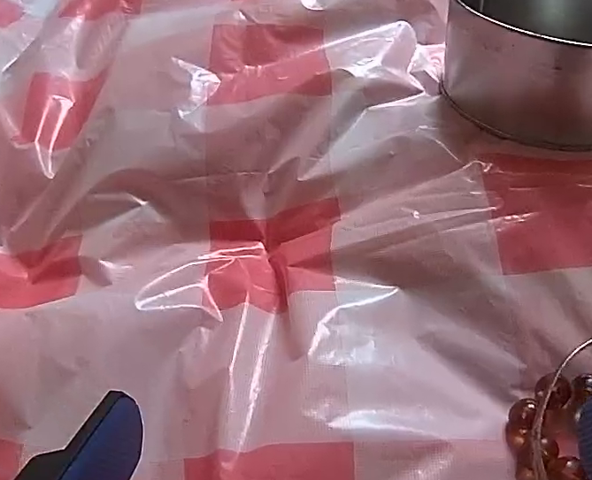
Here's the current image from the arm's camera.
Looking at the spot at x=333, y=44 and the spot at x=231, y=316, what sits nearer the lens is the spot at x=231, y=316.
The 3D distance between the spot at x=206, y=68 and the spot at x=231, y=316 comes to 5.0 inches.
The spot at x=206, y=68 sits 9.8 inches from the camera.
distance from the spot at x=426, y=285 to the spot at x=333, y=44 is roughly 5.6 inches
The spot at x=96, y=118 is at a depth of 9.3 inches.
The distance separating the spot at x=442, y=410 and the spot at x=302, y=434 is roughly 1.7 inches.
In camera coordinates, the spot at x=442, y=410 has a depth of 6.0 inches.
